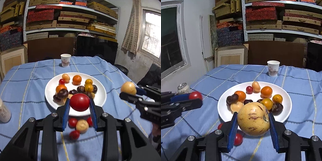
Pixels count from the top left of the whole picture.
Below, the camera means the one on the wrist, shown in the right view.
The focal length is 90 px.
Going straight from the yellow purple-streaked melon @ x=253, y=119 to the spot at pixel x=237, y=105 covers 0.204 m.
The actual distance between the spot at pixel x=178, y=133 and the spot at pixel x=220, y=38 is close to 1.740 m.
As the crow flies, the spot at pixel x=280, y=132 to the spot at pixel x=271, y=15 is 1.334 m.
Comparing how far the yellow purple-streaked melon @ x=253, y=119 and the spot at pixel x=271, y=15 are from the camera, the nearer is the yellow purple-streaked melon @ x=253, y=119.
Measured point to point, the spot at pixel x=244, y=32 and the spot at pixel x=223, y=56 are 0.537 m apart.
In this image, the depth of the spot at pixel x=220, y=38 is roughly 1.664 m.
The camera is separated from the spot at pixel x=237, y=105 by 0.290 m.
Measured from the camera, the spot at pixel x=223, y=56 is 1.591 m away.
